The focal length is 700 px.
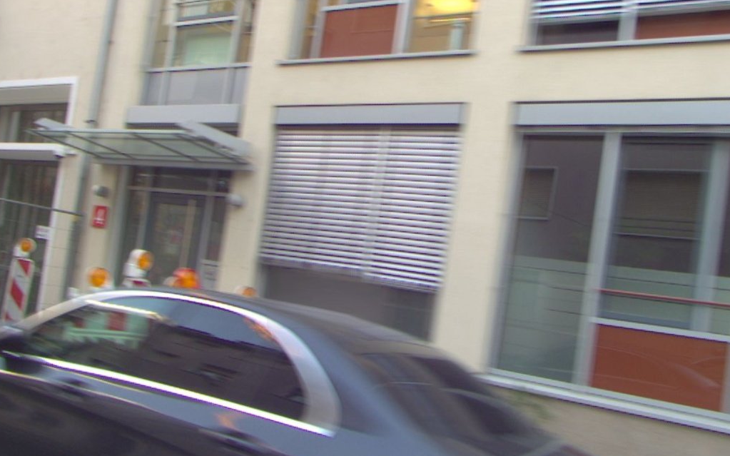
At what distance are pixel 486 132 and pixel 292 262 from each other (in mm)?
2708

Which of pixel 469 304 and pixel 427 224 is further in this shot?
pixel 427 224

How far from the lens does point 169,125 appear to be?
970cm

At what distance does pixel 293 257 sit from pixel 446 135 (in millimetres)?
2312

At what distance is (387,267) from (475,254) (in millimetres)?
1085

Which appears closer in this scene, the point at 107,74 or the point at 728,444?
the point at 728,444

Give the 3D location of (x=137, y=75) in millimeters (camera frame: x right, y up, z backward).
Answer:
(-3302, 2115, -10453)

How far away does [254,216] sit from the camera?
8714mm

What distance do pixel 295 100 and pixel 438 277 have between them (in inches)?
113

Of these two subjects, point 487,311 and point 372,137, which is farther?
point 372,137

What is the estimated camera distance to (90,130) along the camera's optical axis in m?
10.6

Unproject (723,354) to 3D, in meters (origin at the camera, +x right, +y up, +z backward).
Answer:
(3.07, -1.04, -5.89)

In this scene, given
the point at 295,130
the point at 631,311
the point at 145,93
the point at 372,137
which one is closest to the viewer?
the point at 631,311

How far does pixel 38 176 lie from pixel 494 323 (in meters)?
8.69

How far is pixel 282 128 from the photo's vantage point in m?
8.67

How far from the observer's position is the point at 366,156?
7.99 m

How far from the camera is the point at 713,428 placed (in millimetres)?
5613

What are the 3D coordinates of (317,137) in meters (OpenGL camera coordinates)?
(-0.56, 1.02, -8.42)

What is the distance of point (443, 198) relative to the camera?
740cm

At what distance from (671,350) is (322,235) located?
3.93m

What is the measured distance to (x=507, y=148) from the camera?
707cm

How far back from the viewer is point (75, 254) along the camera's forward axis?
34.2 ft

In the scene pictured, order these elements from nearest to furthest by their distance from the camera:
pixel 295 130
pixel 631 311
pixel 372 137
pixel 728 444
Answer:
pixel 728 444 < pixel 631 311 < pixel 372 137 < pixel 295 130
